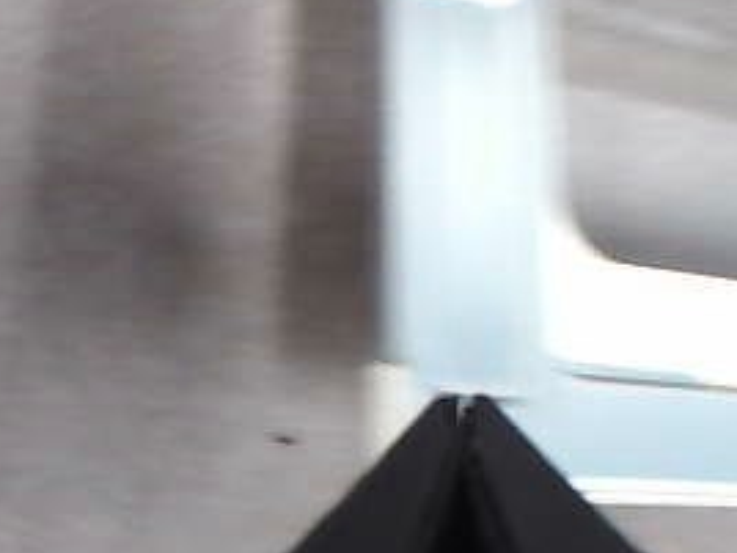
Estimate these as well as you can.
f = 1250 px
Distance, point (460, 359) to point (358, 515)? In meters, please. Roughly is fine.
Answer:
0.09
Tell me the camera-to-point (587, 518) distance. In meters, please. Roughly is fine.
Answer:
0.10
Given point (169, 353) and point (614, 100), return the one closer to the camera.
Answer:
point (169, 353)
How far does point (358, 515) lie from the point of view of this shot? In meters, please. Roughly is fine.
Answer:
0.10
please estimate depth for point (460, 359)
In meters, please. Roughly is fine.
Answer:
0.20
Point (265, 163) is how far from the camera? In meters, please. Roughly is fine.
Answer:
0.24
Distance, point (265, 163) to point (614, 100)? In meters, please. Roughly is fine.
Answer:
0.09
